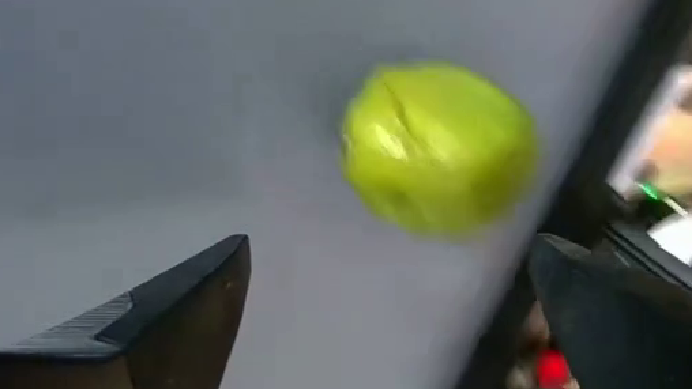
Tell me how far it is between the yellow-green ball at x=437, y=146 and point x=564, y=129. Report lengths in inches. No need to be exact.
Around 4 in, point to point.
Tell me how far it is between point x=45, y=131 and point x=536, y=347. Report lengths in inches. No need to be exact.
Around 10 in, point to point.
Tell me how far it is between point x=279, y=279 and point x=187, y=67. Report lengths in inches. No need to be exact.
Around 4 in, point to point.
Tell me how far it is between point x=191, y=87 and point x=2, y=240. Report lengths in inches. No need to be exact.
Around 3 in, point to point.
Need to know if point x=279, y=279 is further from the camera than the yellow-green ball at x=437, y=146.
Yes.
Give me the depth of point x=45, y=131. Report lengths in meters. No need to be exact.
Roughly 0.11 m from the viewpoint.
